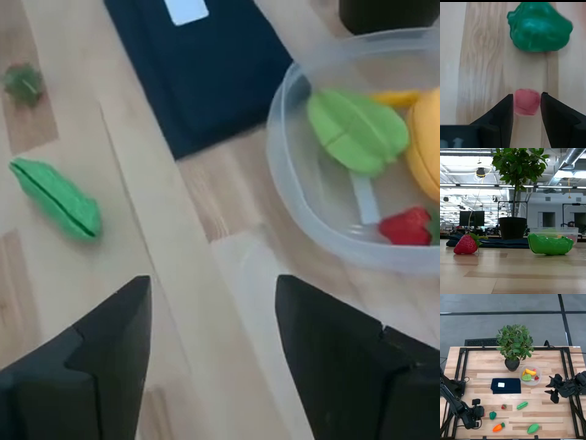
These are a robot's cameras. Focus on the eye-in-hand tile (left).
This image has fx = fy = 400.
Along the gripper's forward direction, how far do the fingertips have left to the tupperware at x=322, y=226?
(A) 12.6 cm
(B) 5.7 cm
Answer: A
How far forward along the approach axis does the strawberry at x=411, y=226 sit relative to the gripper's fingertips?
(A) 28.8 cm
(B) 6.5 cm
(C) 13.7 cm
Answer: C
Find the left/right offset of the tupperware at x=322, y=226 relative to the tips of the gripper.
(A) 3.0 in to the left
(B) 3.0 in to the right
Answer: B
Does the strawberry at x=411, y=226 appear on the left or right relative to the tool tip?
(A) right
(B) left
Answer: A
